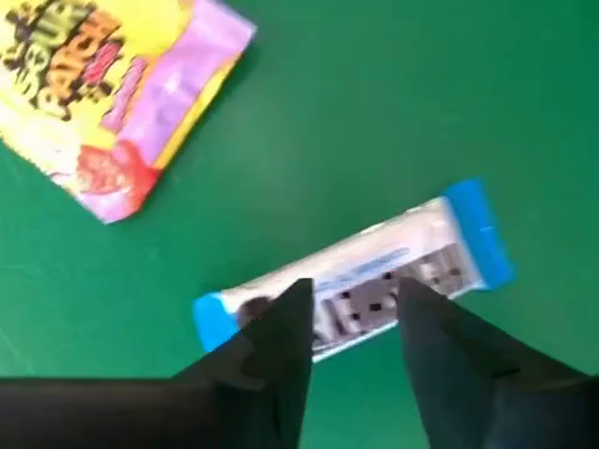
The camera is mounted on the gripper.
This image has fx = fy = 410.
Operator: How far is the spot at pixel column 174, row 236 from me, looking through this camera?
a. 134 mm
b. 964 mm
c. 499 mm
d. 258 mm
Robot: a
Operator: From the camera's point of view, is the spot at pixel column 562, row 359 more than 230 mm away?
a. No
b. Yes
Robot: a
Operator: Give me the range from the camera to the bar at column 351, row 286.
a. 119 mm
b. 207 mm
c. 69 mm
Robot: a
